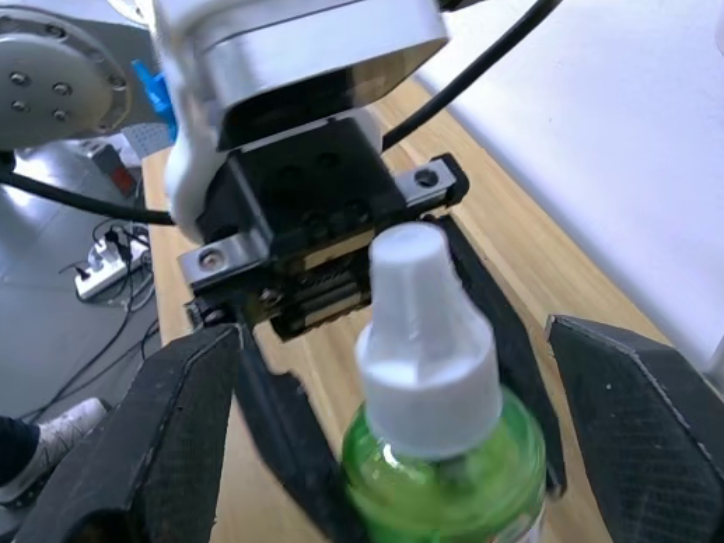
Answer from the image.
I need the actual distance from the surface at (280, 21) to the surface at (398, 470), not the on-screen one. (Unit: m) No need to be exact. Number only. 0.08
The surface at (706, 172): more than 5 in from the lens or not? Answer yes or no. yes
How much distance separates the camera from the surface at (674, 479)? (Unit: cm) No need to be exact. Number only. 7
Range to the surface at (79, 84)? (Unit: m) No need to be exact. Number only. 0.18
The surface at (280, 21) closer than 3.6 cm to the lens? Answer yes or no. no
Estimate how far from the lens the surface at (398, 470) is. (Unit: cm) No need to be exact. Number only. 10
